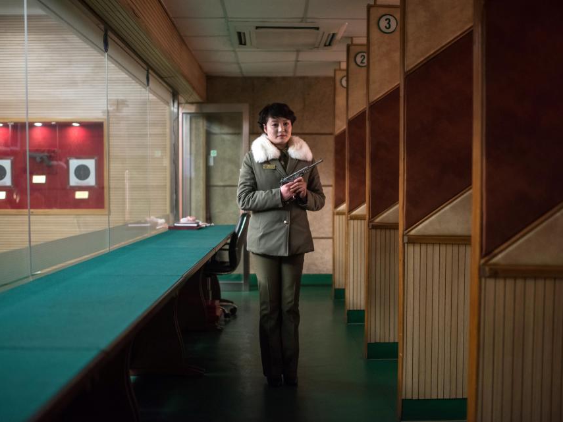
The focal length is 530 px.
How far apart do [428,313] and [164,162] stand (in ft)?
13.8

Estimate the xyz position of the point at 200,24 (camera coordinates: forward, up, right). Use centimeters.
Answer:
(506, 178, -77)

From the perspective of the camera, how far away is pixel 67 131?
329cm

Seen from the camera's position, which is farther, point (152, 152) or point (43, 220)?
point (152, 152)

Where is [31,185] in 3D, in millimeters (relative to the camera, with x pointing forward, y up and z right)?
(2805, 132, -1316)

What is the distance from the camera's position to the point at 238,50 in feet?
19.9

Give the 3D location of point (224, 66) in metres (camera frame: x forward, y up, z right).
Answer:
(6.94, 1.88, -0.74)

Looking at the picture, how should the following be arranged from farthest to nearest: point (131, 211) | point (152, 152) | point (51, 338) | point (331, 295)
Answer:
1. point (331, 295)
2. point (152, 152)
3. point (131, 211)
4. point (51, 338)

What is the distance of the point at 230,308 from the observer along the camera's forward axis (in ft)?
18.5

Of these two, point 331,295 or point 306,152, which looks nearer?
point 306,152

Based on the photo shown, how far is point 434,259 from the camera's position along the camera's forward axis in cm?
294

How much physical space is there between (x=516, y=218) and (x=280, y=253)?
1.58 metres

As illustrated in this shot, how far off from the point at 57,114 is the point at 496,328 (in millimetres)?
2588

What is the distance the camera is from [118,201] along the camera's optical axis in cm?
429

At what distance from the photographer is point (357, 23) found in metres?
5.14

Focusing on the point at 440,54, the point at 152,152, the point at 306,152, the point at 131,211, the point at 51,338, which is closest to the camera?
the point at 51,338

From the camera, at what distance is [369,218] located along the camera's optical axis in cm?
396

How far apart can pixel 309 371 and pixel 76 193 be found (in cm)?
199

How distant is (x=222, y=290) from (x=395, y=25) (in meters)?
4.34

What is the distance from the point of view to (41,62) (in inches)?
112

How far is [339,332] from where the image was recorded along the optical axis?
4.95 meters

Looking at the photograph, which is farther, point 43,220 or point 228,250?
point 228,250

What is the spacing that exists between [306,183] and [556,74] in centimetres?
175
